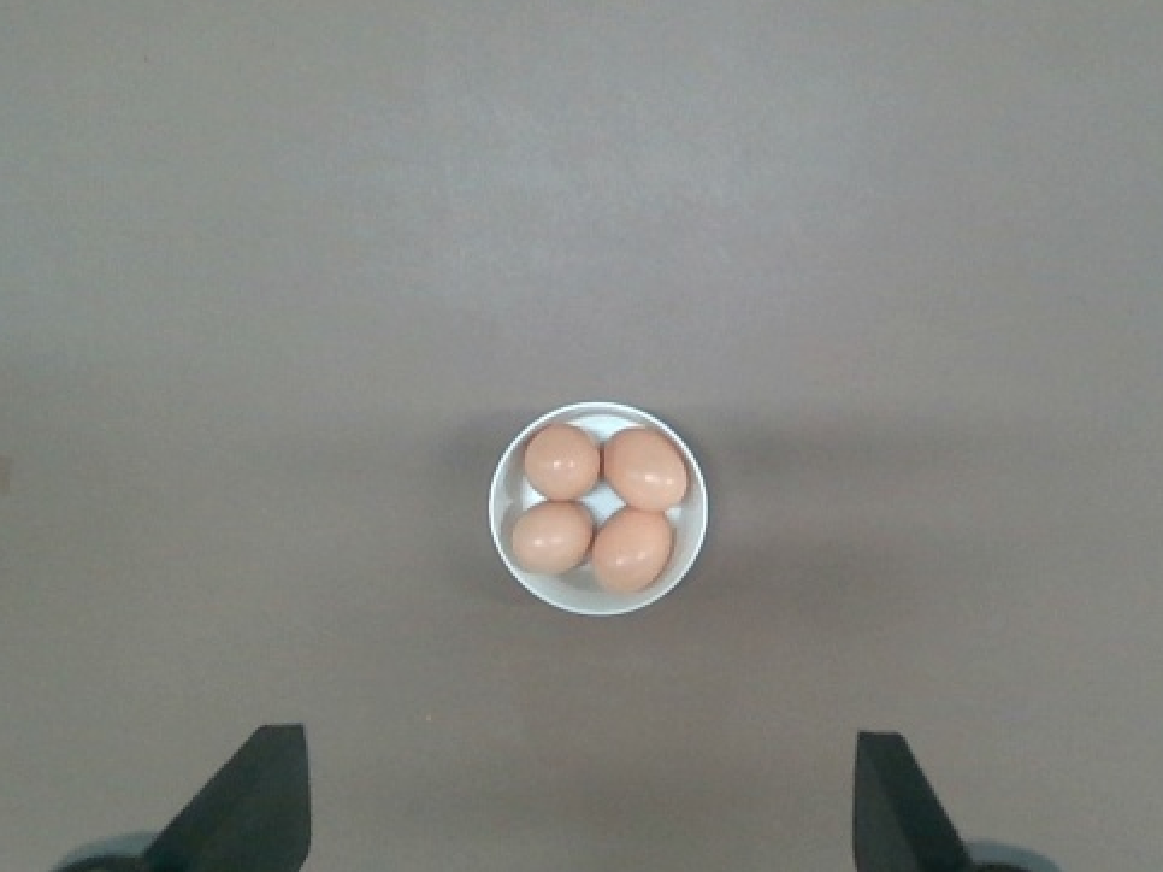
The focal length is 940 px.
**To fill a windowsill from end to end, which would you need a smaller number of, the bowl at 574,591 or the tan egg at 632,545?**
the bowl

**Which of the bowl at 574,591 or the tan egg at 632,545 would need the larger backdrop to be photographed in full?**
the bowl

